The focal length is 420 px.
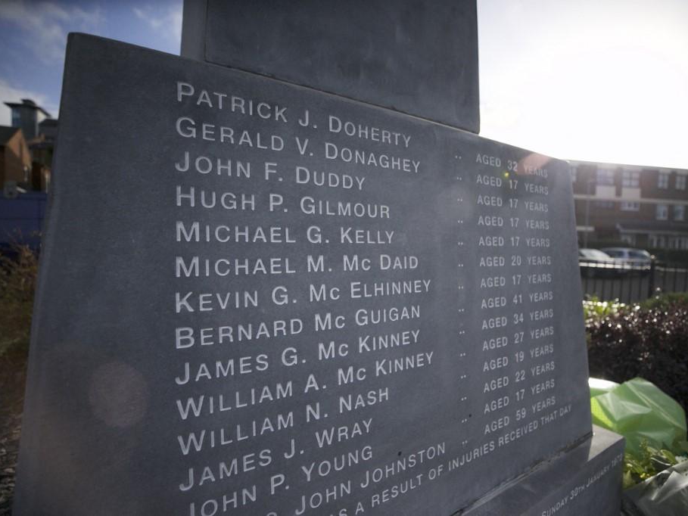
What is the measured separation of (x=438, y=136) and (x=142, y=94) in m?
1.25

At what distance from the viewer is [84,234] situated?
3.69 feet

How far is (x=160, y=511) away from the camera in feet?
4.01

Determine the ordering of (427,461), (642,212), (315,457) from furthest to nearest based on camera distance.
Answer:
(642,212) > (427,461) > (315,457)

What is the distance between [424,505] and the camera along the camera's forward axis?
1.81 metres

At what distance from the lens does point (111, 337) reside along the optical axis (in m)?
1.15

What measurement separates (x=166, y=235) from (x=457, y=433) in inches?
60.2

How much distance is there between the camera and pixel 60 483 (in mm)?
1109

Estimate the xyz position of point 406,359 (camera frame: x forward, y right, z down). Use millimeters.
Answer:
(1749, 259, 419)

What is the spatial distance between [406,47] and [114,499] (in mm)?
2064

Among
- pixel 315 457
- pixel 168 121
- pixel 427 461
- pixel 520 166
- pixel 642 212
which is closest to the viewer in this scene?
pixel 168 121

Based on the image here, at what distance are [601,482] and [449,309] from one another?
63.2 inches

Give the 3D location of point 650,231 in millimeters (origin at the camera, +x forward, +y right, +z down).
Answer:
(41079, 30559, -2593)

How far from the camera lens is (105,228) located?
3.78ft

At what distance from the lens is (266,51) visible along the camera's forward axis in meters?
1.56

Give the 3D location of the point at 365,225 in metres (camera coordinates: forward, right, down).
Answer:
(1.64, 0.08, -0.13)

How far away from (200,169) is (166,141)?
118mm

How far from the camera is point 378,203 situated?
1.69m

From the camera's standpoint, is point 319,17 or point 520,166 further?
point 520,166

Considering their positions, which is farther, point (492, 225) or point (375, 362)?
point (492, 225)

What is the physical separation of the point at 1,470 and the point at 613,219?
158ft

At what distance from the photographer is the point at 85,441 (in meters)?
1.13

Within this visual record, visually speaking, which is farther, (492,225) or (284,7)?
(492,225)
